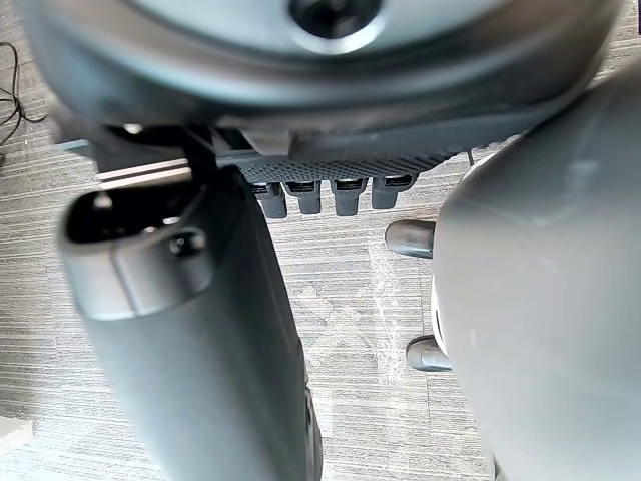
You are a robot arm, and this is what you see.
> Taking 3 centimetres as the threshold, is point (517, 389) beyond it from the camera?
yes
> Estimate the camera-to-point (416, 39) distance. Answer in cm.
4 centimetres
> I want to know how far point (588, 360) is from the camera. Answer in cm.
6 centimetres
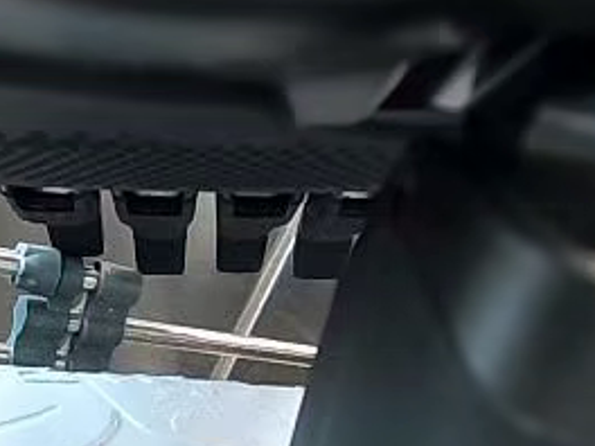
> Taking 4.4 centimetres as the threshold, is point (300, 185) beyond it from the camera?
yes
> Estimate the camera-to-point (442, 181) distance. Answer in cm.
6 centimetres
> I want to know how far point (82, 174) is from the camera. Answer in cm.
7 centimetres
